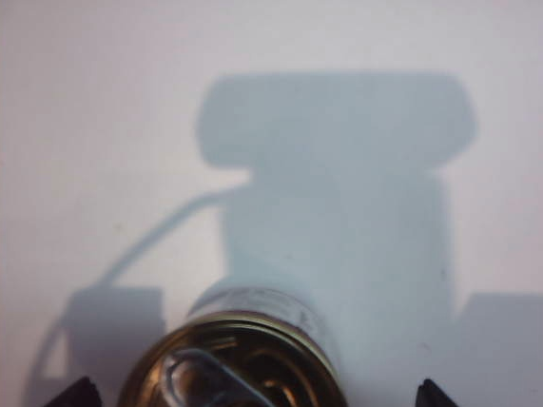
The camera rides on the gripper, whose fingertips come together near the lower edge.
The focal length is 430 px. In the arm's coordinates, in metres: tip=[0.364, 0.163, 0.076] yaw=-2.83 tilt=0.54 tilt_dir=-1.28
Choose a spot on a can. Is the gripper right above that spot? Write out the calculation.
Can: pixel (241, 382)
Spot straight below the gripper: (262, 386)
Offset right in the image ≈ -0.004 m
Offset up in the image ≈ 0.000 m
Image right, in the arm's axes = (cos(yaw), sin(yaw)) = (cos(-2.83), sin(-2.83)) = (-0.952, -0.307)
Image up, in the arm's axes = (-sin(yaw), cos(yaw)) = (0.307, -0.952)
Move = offset right × image right + offset up × image up = -0.004 × (-0.952, -0.307) + 0.000 × (0.307, -0.952) = (0.004, 0.001) m
Goal = tip + move = (0.364, 0.163) + (0.004, 0.001) = (0.368, 0.164) m
Length of the move = √(0.004² + 0.001²) = 0.004 m
Lined up (within 0.02 m)? 0.004 < 0.02, so yes
